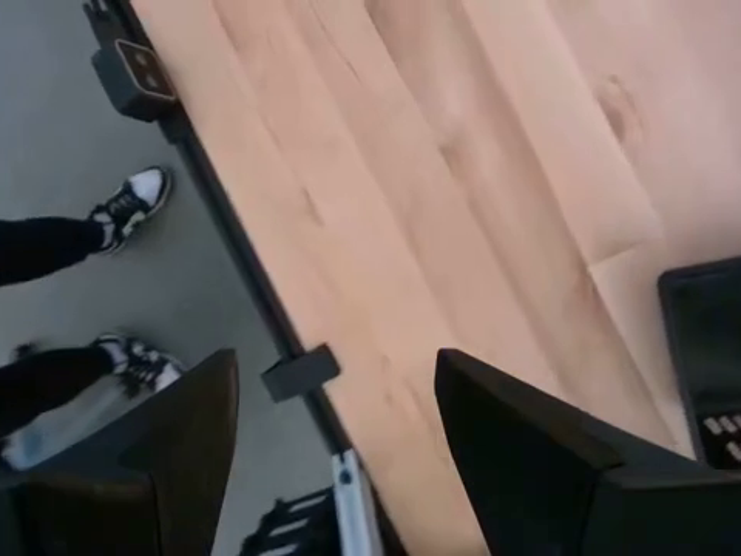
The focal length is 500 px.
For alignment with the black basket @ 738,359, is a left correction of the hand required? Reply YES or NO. NO
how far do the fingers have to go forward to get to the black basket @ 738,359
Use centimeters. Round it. 14
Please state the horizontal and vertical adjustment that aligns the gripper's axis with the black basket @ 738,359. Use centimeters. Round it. right by 23 / down by 8
